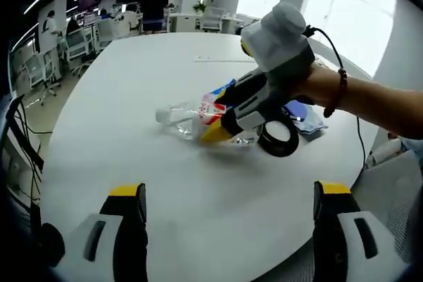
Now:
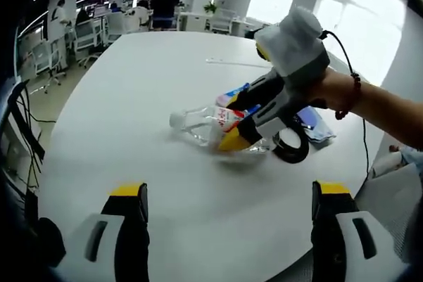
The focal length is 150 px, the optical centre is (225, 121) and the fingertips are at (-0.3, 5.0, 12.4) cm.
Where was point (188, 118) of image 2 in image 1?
[173, 113]
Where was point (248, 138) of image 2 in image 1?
[231, 131]
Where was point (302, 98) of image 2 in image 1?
[284, 93]
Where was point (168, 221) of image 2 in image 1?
[167, 220]
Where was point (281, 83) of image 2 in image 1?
[265, 78]
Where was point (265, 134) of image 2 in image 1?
[247, 127]
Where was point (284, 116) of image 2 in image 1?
[264, 110]
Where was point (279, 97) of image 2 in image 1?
[261, 92]
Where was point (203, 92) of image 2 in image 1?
[191, 89]
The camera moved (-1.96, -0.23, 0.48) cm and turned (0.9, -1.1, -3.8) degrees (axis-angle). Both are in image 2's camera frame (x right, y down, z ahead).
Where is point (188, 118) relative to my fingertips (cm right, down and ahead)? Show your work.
In image 1: (173, 113)
Lens distortion: too large to triangulate
Depth by eye: about 22.7 cm
Right of the camera = (x - centre x) * depth / focal length = (188 - 225) * 22.7 / 150 = -5.6 cm
Down from the camera = (y - centre y) * depth / focal length = (118 - 121) * 22.7 / 150 = -0.5 cm
From the fingertips = (right, down, depth) - fingertips = (-5.6, -0.5, 22.7) - (-0.3, 5.0, 12.4) = (-5.3, -5.5, 10.3) cm
Between the fingers? no
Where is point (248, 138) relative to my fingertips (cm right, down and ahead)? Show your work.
In image 1: (231, 131)
Lens distortion: small
With the camera's turn undone = (231, 131) rotated by (-0.9, 1.1, 3.8) degrees = (233, 134)
Parallax in x = 233 - 248 = -15 px
Pixels from centre = 233 - 225 = 8 px
Depth = (focal length * move right - pixels from centre * move ahead) / parallax = (150 * (-1.96) - 8 * 0.48) / (-15) = (-294 - 3.84) / (-15) = -297.84 / (-15) = 19.9 cm
Right of the camera = (x - centre x) * depth / focal length = (248 - 225) * 19.9 / 150 = 3.1 cm
Down from the camera = (y - centre y) * depth / focal length = (138 - 121) * 19.9 / 150 = 2.3 cm
From the fingertips = (right, down, depth) - fingertips = (3.1, 2.3, 19.9) - (-0.3, 5.0, 12.4) = (3.4, -2.7, 7.5) cm
Between the fingers? no
